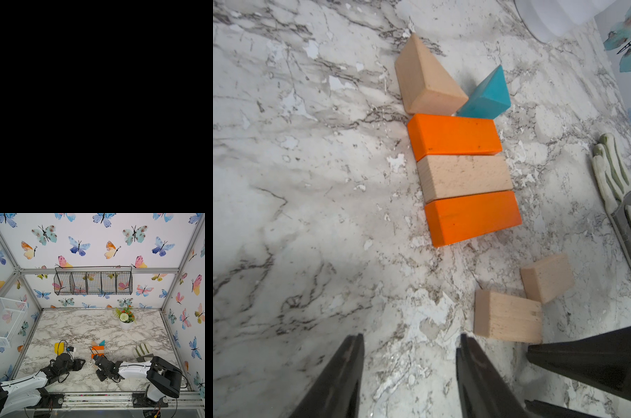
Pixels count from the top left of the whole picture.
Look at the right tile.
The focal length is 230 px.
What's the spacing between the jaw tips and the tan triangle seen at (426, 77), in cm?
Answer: 14.7 centimeters
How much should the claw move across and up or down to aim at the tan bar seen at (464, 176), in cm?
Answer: Right by 4.4 centimeters / up by 3.0 centimeters
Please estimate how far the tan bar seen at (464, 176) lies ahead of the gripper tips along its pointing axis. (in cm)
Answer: 10.5 centimeters
